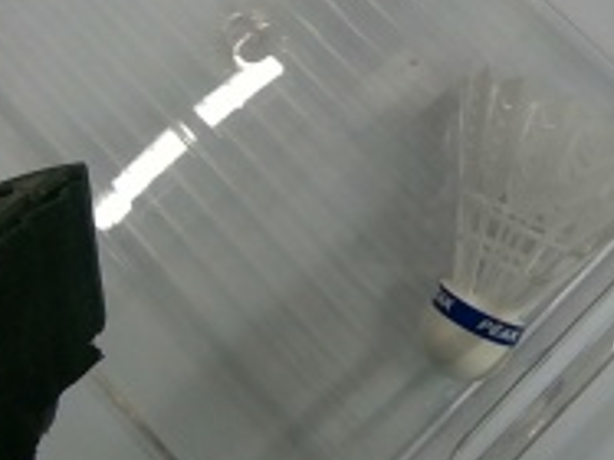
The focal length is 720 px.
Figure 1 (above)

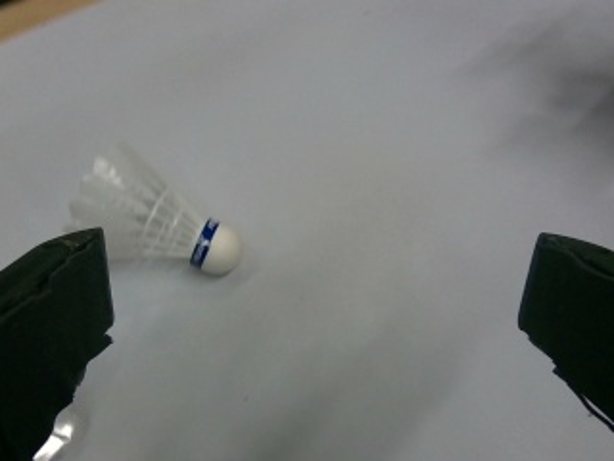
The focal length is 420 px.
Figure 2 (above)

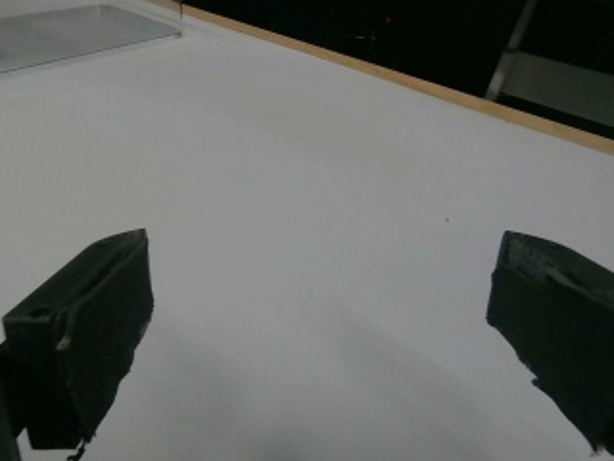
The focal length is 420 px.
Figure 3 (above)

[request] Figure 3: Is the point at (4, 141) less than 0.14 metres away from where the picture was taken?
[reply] no
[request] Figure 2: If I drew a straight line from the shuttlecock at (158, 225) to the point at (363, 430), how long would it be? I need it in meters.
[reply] Somewhere around 0.14 metres.
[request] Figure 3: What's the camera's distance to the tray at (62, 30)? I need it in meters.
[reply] Its depth is about 0.44 metres.
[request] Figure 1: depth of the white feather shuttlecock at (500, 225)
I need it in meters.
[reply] I'd estimate 0.21 metres.
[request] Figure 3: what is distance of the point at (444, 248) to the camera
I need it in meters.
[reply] Maybe 0.23 metres.
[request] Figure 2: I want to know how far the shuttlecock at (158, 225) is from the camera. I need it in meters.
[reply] About 0.22 metres from the camera.
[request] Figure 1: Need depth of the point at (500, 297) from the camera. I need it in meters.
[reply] I'd estimate 0.21 metres.
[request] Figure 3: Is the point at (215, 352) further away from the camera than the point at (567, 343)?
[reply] yes
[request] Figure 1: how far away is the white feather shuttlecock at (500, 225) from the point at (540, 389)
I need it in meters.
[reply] Looks like 0.05 metres.
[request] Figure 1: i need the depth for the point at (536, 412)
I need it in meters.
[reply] Estimated at 0.21 metres.
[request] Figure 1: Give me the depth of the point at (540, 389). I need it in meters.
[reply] Roughly 0.21 metres from the viewpoint.
